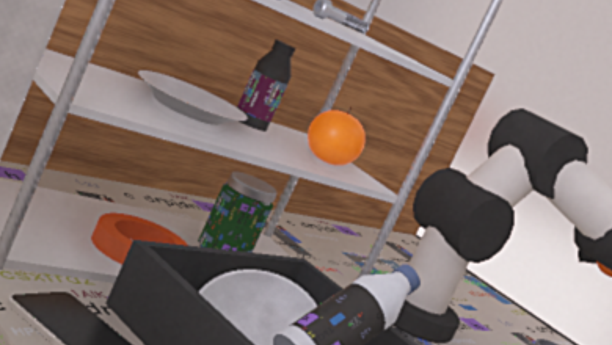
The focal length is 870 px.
Q1. Is the phone located at column 87, row 341 or is the jar located at column 239, row 214 the farther one from the camera?
A1. Of the two, the phone located at column 87, row 341 and the jar located at column 239, row 214, the farther is the jar.

Q2. Depth comparison between the spot at column 116, row 187 and the spot at column 336, row 287: which is farther?
A2. In terms of distance to the camera, between the spot at column 116, row 187 and the spot at column 336, row 287 the larger belongs to the spot at column 116, row 187.

Q3. Given 50 cm, is the spot at column 94, row 215 nearer the camera than that? Answer yes or no.
A3. No

Q4. Checking: how far is the jar located at column 239, row 214 from the phone located at column 87, row 341? I need it in cm.
A4. The distance of the jar located at column 239, row 214 from the phone located at column 87, row 341 is about 36.1 cm.

Q5. So how far away from us is the spot at column 286, row 190 in this picture? I need it in cm.
A5. From the lens, the spot at column 286, row 190 is about 134.6 cm away.

Q6. Give me the depth of the spot at column 473, row 182. I need it in cm.
A6. Seen from the camera, the spot at column 473, row 182 lies at a depth of 124.5 cm.

Q7. I want to know how far the spot at column 269, row 173 is from the camera. I need it in cm.
A7. The camera is separated from the spot at column 269, row 173 by 151.8 cm.

Q8. What depth would a depth sensor at the camera report for the spot at column 269, row 116? I need it in cm.
A8. The spot at column 269, row 116 is at a depth of 117.8 cm.

